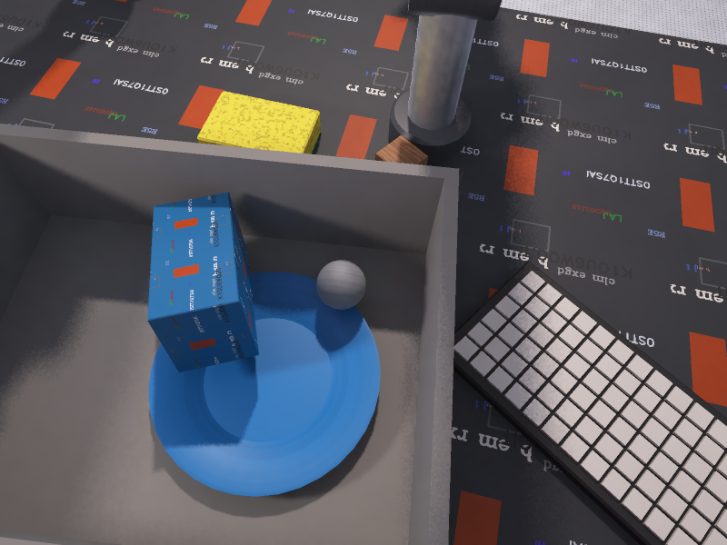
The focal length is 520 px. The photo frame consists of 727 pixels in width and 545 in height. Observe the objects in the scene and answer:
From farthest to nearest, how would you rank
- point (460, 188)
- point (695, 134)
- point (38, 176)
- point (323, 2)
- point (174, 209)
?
point (323, 2), point (695, 134), point (460, 188), point (38, 176), point (174, 209)

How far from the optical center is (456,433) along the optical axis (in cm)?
43.1

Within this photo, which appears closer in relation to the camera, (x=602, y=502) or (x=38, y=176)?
(x=602, y=502)

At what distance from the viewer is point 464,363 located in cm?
44.6

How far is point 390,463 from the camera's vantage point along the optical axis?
41.6 cm

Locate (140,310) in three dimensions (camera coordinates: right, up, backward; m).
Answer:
(-0.204, -0.035, -0.476)

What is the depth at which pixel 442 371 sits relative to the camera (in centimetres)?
33.2

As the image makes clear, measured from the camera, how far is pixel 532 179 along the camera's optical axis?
0.560 metres

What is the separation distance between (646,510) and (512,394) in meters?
0.125

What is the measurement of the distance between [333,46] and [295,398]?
448 mm

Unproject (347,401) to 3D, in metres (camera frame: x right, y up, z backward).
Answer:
(-0.013, -0.107, -0.428)

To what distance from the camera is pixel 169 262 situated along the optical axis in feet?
1.288

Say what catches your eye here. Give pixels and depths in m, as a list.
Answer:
- box (201,283): 0.377 m
- plate (272,395): 0.437 m
- keyboard (600,411): 0.426 m
- ball (341,284): 0.428 m

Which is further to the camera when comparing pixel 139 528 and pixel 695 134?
pixel 695 134

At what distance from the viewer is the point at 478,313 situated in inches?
18.43

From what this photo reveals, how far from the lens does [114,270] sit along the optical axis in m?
0.495

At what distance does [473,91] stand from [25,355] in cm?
54.3

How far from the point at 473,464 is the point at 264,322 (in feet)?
0.706
